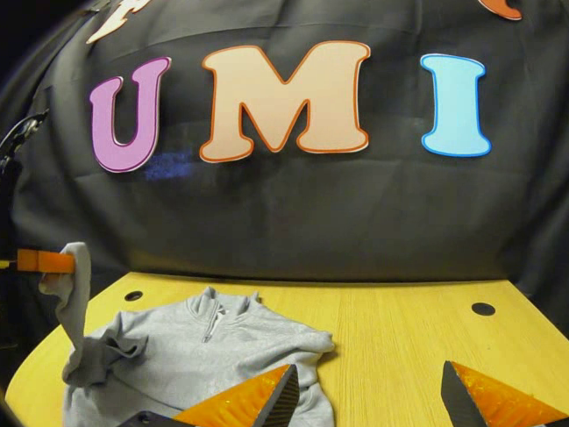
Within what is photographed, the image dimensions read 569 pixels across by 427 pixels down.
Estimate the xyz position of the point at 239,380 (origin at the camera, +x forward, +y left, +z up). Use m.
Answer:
(0.322, 0.080, -0.247)

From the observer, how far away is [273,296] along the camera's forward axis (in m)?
0.636

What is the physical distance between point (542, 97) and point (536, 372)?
2.418ft

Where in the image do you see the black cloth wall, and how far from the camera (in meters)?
(338,210), 0.614 meters

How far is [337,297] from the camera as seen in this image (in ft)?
1.980

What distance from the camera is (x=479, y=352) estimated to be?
336 millimetres

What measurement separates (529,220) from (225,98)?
2.661ft

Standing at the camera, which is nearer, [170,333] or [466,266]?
[170,333]

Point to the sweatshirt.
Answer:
[206,360]

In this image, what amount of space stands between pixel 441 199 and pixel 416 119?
214 millimetres

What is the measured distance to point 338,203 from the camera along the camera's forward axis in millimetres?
611

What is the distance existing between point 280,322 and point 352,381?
0.637 feet

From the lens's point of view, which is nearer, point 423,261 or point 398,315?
point 398,315

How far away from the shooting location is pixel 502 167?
507 millimetres

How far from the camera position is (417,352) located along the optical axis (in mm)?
378

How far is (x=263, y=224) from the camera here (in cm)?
66.0

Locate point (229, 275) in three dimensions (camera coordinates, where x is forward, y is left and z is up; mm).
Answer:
(733, 154, -180)

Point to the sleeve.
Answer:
(74, 316)

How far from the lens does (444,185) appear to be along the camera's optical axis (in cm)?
55.0

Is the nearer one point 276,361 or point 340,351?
point 276,361
